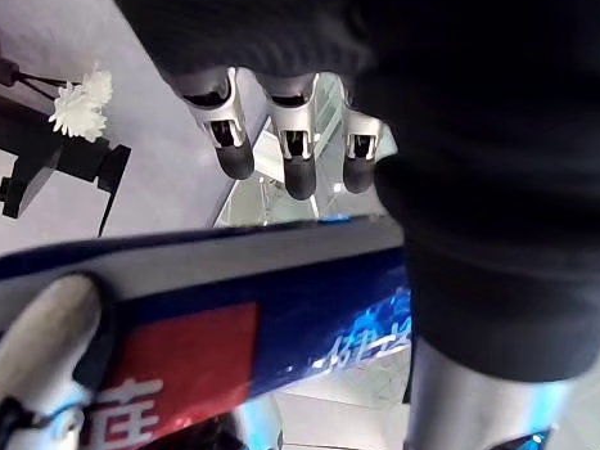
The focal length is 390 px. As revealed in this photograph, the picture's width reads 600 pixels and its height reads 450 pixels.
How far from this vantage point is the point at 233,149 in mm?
182

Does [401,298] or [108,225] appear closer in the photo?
[401,298]

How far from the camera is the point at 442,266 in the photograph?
0.072 m

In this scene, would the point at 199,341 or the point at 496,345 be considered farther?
the point at 199,341

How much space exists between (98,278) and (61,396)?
0.022 metres

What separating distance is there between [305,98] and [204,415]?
12.7cm

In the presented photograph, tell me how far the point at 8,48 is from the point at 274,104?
1.318ft

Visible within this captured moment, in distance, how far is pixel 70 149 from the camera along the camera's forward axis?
1.464 feet

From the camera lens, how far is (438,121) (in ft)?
0.158

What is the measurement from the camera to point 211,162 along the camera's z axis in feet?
1.764

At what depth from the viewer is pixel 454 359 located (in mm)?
78

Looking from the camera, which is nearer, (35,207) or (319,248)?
(319,248)

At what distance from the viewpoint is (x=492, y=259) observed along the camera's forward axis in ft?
0.201

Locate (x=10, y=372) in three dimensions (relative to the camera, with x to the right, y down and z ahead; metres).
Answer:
(-0.046, 0.024, 0.067)

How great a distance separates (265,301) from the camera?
10.1 centimetres

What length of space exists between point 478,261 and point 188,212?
0.549m

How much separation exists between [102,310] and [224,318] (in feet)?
0.088

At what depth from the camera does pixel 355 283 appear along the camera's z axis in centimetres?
11.2

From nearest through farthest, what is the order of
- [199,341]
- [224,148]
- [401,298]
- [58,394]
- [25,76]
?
[58,394] < [199,341] < [401,298] < [224,148] < [25,76]

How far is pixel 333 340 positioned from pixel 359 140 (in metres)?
0.095

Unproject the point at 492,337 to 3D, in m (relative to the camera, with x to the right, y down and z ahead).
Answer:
(0.038, 0.022, 0.072)

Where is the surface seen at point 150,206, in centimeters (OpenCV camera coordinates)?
(-20.3, -2.5, 56.9)

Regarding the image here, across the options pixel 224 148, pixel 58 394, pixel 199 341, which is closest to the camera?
pixel 58 394
